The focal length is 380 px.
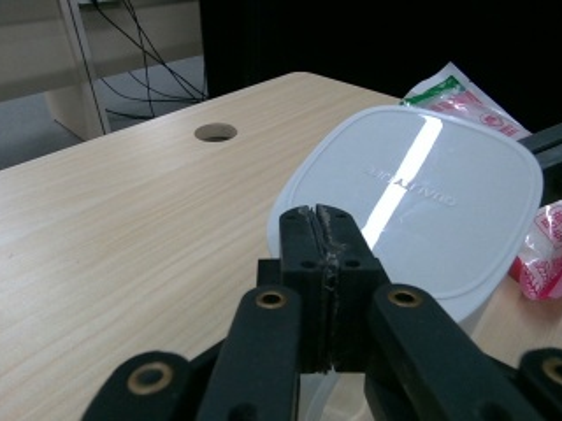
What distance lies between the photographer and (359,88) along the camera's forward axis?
0.576 m

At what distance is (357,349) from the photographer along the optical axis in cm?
8.2

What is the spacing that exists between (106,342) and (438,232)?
19.5 cm

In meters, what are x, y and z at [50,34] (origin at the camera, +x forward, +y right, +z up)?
(1.328, -0.808, 0.618)

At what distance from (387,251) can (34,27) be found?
159.6 centimetres

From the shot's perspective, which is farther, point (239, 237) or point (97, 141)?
point (97, 141)

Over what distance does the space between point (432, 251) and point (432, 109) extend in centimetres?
27.1

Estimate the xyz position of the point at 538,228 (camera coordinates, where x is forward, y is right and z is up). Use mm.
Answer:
(250, 171, -12)

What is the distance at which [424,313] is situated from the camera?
0.067 m

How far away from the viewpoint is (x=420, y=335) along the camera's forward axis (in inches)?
2.40

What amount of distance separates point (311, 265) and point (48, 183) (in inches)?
13.72

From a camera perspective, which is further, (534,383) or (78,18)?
(78,18)

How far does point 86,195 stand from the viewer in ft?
1.104

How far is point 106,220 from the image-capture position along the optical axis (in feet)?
1.014

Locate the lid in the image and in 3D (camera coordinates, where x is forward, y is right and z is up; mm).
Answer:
[422, 200], at (129, 48, 3)

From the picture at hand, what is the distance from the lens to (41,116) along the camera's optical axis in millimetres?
2052

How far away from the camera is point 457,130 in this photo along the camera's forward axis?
0.145 meters

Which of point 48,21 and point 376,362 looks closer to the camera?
point 376,362
